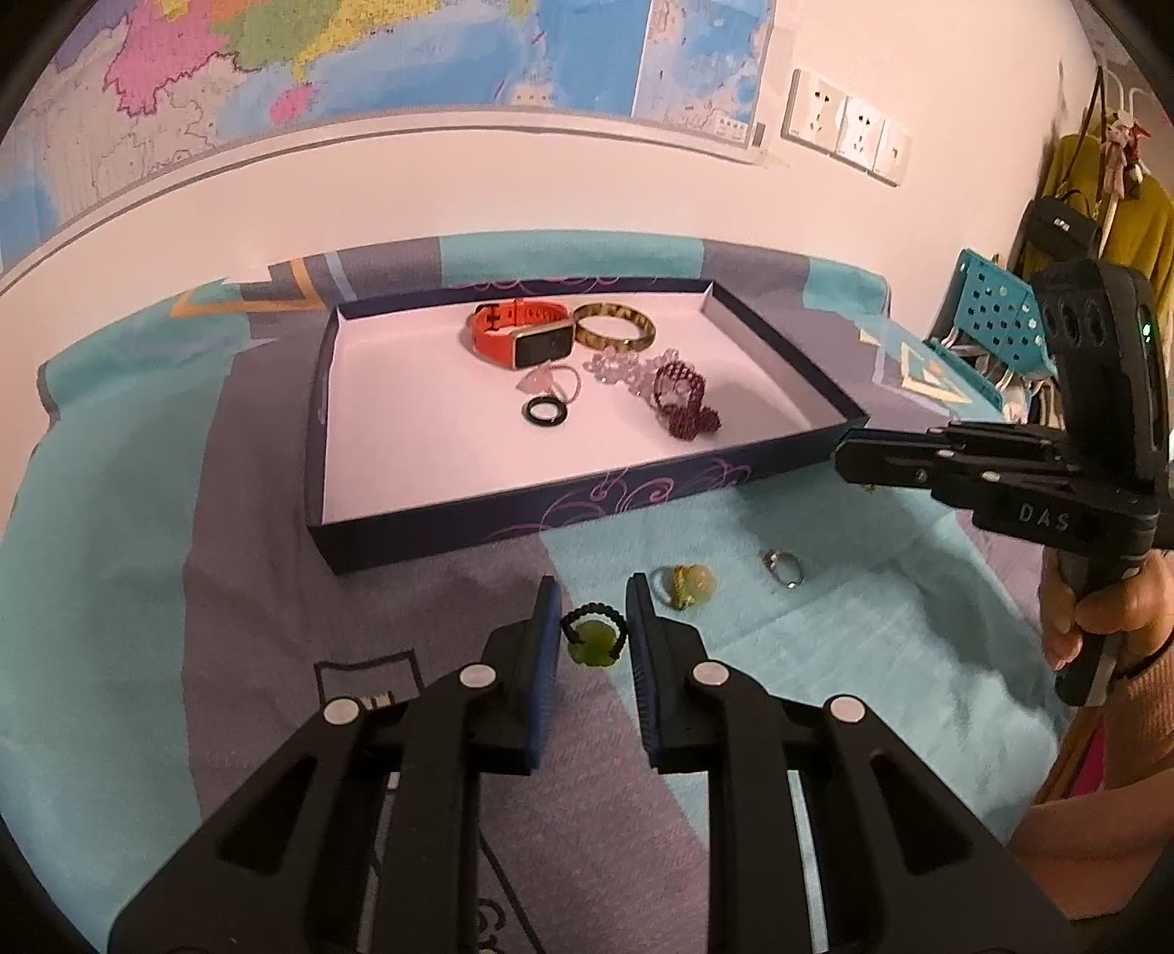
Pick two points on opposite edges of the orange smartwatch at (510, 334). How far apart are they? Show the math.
Real size ≈ 6.2 cm
Endpoints: (473, 341), (573, 325)
Size in the image = √((573 − 473)² + (341 − 325)²) = 101 px
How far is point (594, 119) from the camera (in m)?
0.292
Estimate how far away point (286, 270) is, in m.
0.267
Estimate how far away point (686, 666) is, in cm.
8.4
